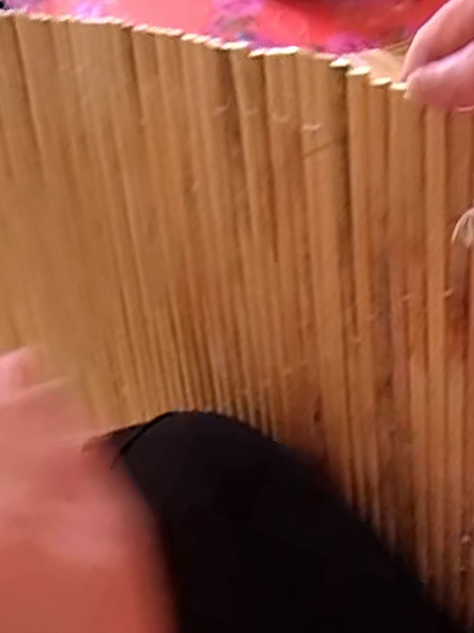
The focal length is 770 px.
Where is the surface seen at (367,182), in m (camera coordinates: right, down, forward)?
(0.054, -0.055, 0.312)

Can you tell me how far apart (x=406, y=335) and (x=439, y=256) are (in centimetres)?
5.0

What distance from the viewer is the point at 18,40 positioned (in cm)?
41.1

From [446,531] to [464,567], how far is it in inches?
0.89

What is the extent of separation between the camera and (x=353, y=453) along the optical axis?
0.412 metres

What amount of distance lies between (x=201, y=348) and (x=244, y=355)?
31mm

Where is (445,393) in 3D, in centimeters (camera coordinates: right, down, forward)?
(9.3, 3.4, 34.9)

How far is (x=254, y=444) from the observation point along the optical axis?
42.2 cm

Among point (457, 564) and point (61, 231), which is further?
point (61, 231)

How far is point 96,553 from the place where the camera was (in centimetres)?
25.9

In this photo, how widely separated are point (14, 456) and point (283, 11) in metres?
1.030

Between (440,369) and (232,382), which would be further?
(232,382)

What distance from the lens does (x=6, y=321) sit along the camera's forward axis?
0.554m

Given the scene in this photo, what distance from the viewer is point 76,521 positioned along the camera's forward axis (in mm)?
258

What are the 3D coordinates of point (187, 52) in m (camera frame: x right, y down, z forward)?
(-0.022, -0.119, 0.337)

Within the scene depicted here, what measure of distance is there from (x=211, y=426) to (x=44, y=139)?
0.189 metres

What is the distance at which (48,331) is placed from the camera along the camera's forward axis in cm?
53.2

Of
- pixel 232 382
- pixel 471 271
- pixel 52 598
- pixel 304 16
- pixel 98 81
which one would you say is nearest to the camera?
pixel 52 598

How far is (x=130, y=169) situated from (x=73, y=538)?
8.16 inches

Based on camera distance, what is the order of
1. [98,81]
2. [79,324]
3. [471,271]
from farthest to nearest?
1. [79,324]
2. [98,81]
3. [471,271]

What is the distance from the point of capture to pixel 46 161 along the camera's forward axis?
450 mm

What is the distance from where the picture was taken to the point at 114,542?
263 mm

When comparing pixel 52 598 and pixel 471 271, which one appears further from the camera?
pixel 471 271
